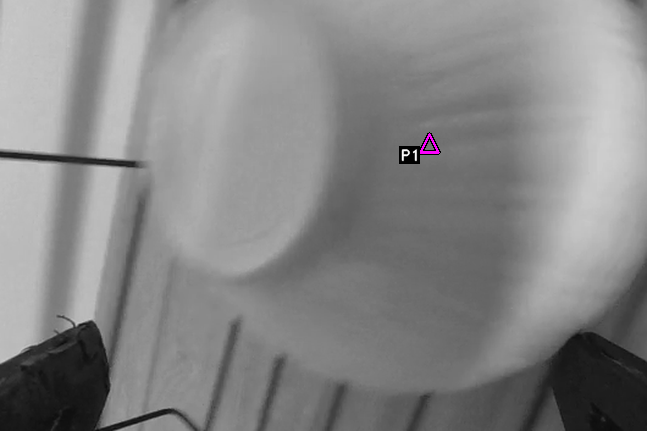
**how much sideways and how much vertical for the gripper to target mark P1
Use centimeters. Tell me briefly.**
Approximately 1.6 centimetres to the right and 4.5 centimetres up.

